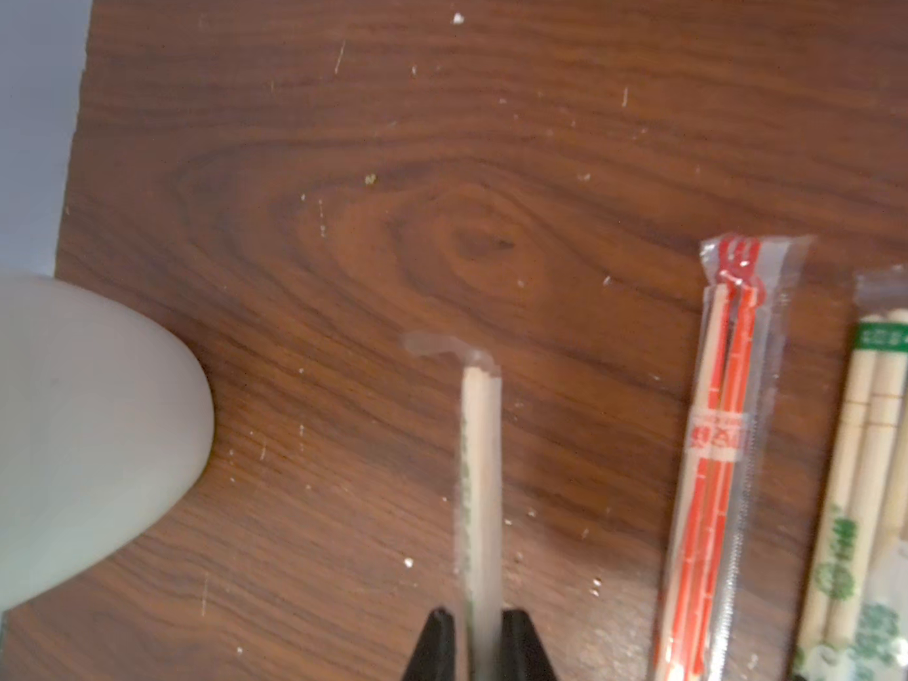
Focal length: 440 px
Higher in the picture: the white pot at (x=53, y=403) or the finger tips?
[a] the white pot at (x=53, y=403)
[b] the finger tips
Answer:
a
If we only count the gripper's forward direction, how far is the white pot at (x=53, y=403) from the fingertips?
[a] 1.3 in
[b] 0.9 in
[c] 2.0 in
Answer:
a
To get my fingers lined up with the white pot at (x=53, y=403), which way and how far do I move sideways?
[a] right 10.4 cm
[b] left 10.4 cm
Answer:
b
